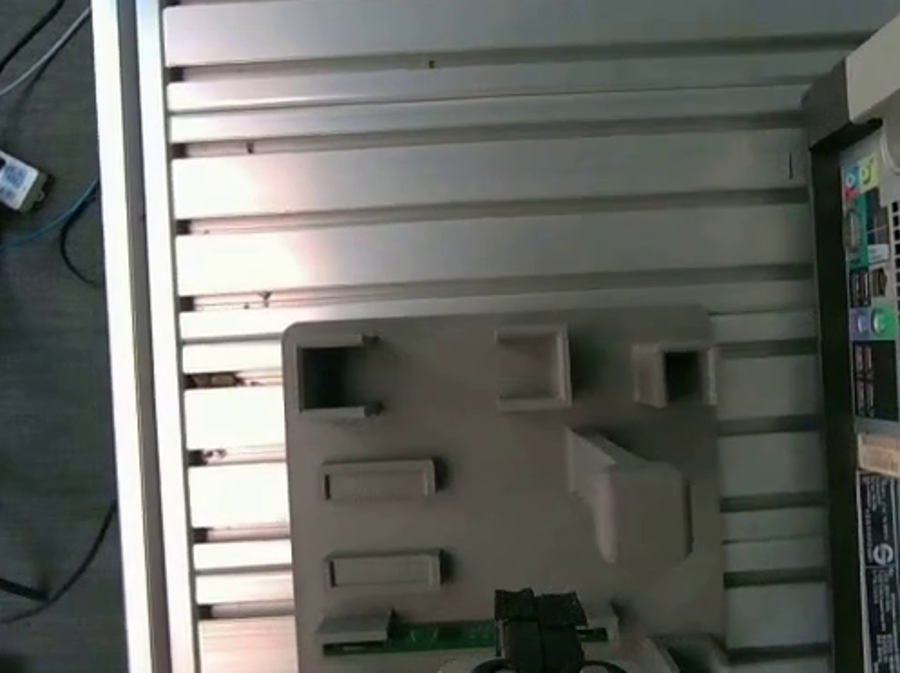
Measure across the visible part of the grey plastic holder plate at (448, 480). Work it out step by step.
True span ≈ 21.5 cm
Opposite edges: (292, 510), (717, 489)
Span in the image = √((717 − 292)² + (510 − 489)²) = 426 px
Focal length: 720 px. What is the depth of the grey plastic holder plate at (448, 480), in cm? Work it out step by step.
Distance = focal length × true span ÷ span in the image = 720 × 21.5 ÷ 426 = 36.3 cm
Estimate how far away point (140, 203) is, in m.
0.37
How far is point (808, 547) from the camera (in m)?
0.37
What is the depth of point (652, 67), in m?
0.37
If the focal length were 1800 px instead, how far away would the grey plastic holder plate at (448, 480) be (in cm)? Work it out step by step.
Distance = focal length × true span ÷ span in the image = 1800 × 21.5 ÷ 426 = 90.8 cm
